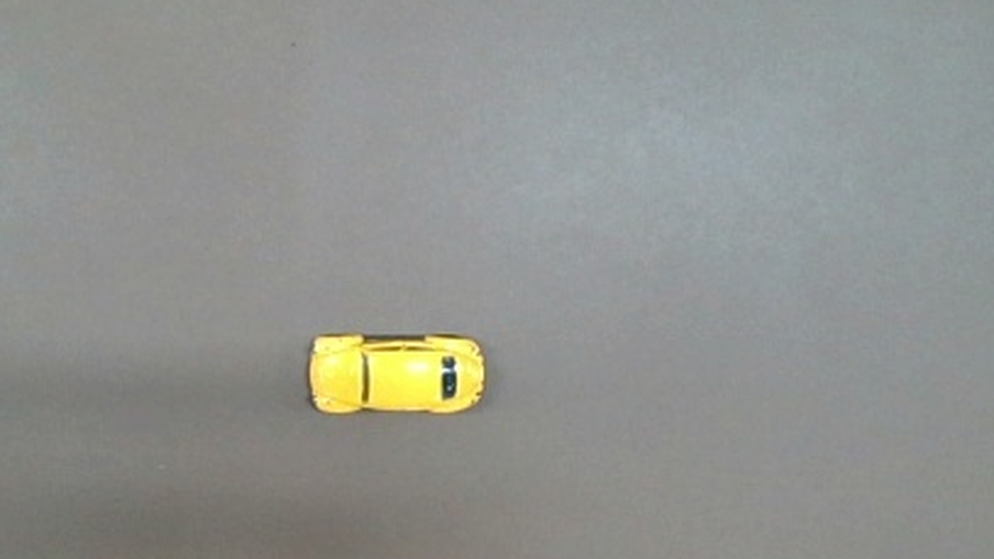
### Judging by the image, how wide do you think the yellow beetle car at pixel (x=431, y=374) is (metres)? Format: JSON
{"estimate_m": 0.046}

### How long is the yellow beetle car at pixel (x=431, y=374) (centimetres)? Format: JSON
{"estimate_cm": 10.3}

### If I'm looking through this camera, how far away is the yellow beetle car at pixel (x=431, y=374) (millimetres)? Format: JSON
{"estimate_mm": 554}

